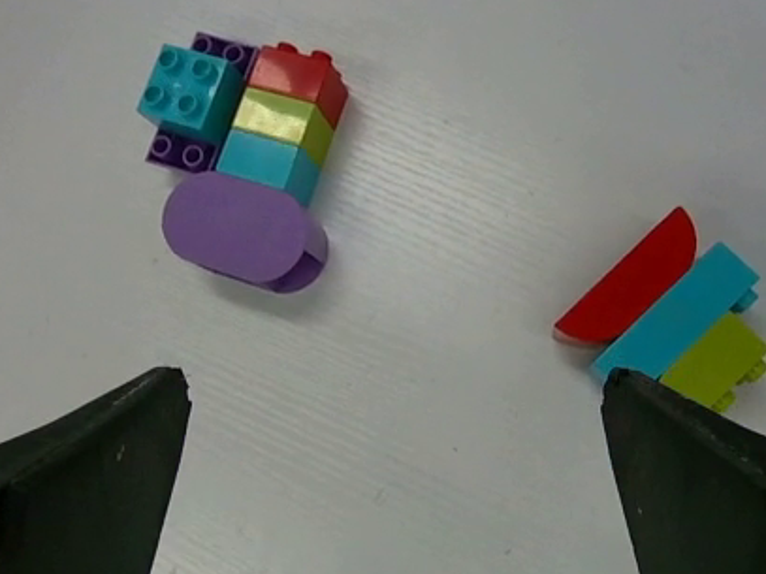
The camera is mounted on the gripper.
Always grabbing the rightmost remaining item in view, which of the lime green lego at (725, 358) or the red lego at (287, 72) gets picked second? the red lego
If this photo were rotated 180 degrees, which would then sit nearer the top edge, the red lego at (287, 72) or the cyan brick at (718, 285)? the cyan brick
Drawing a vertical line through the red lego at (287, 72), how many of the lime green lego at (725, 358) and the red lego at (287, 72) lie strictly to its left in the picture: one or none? none
